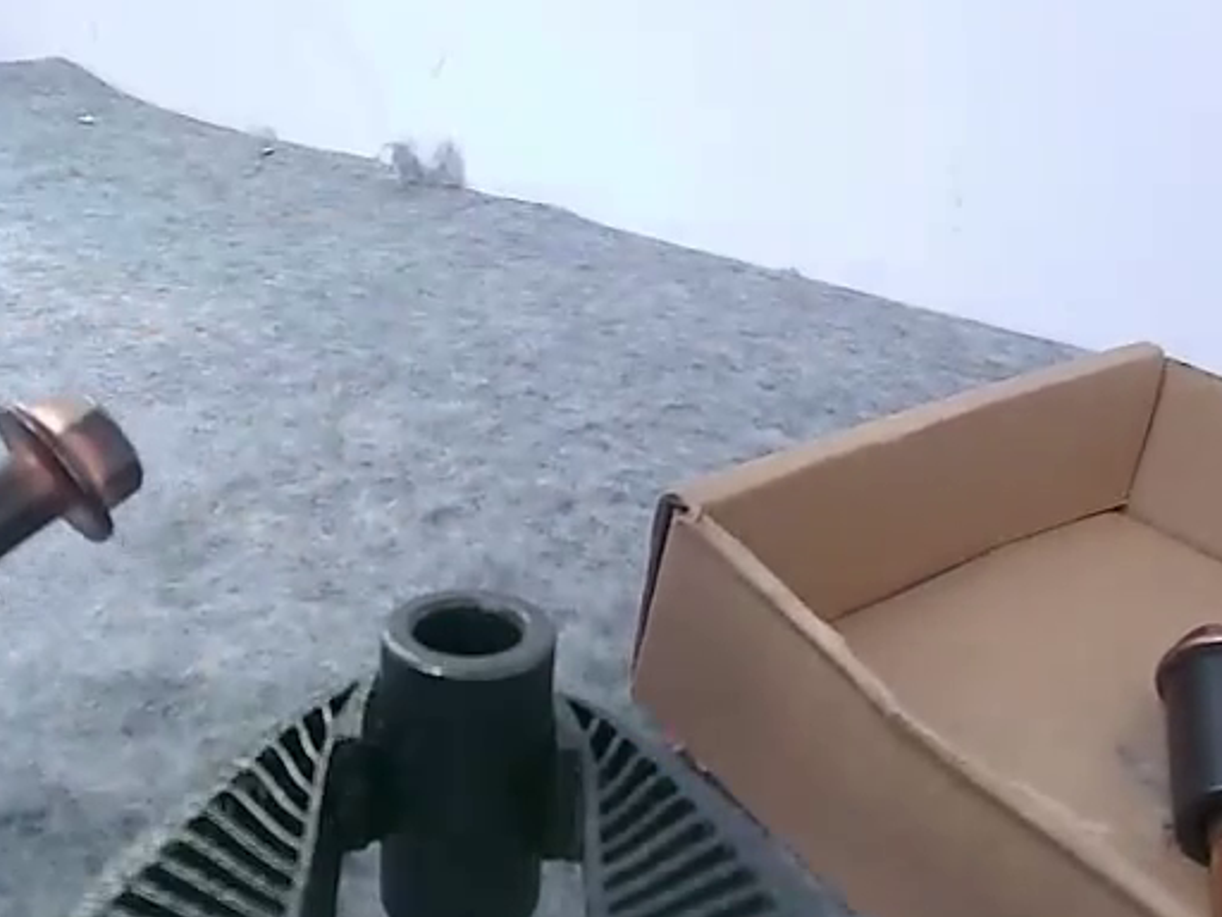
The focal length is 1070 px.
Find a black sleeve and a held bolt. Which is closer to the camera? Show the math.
Black sleeve: at (466, 758), depth: about 10.4 cm
Held bolt: at (65, 469), depth: about 12.4 cm
Comparison: 10.4 < 12.4
Closer: black sleeve
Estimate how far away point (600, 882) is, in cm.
8.9
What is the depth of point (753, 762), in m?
0.16
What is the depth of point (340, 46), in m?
0.49
